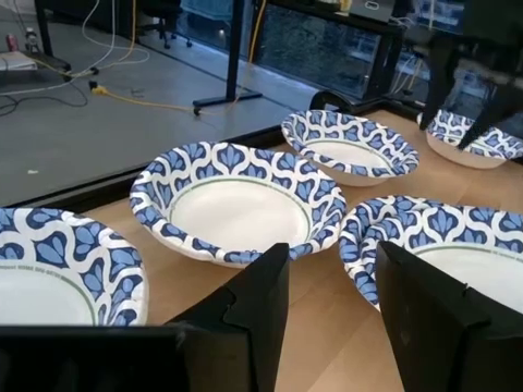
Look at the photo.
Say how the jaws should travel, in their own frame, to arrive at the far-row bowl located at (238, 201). In the end effector's own frame, reaching the far-row bowl located at (238, 201) takes a move of 7.5 centimeters left, 7.0 centimeters down and 24.0 centimeters forward.
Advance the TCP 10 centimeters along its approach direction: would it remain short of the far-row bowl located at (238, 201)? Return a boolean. True
